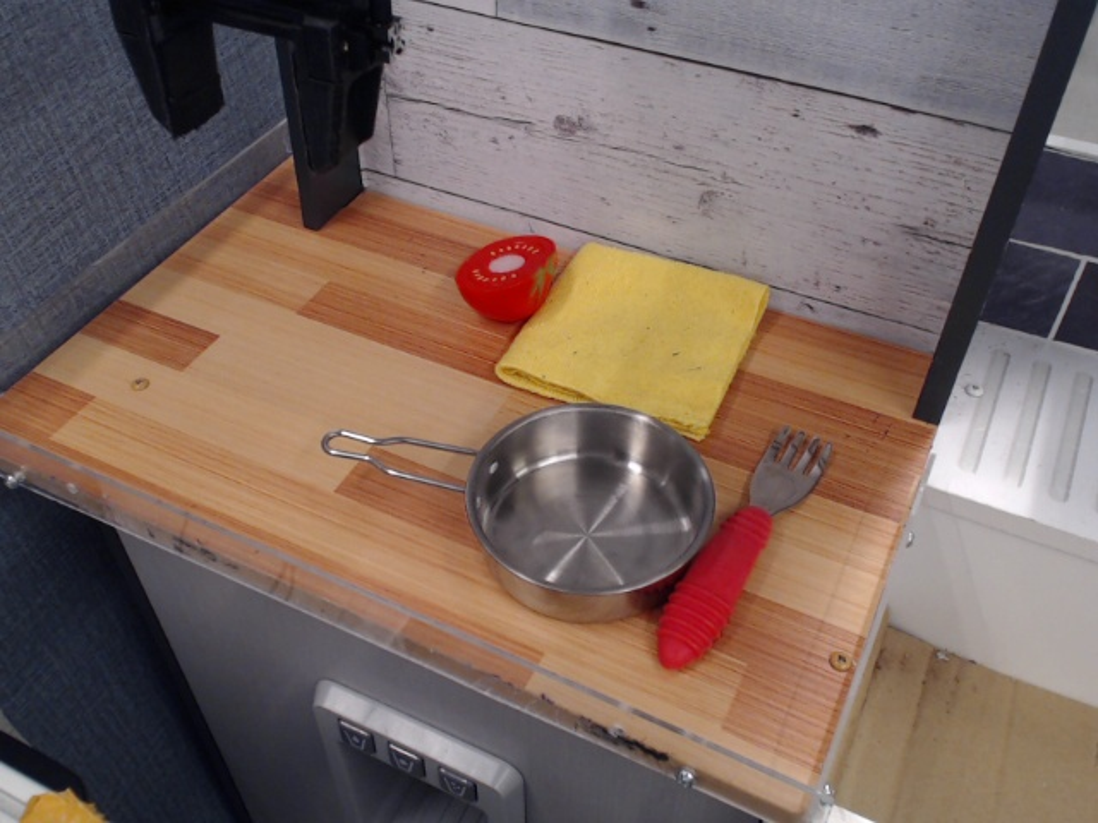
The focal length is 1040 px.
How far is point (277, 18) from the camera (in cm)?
29.9
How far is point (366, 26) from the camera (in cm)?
28.9
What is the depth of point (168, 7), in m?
0.312
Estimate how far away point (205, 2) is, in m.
0.306
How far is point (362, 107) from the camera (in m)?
0.325
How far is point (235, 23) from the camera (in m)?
0.306
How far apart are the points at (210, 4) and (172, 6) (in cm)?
1.5
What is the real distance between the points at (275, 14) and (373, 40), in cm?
3.2
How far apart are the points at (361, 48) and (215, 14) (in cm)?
4.9
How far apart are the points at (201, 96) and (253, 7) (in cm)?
5.0
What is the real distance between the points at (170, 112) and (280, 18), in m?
0.055
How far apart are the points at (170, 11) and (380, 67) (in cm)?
6.5
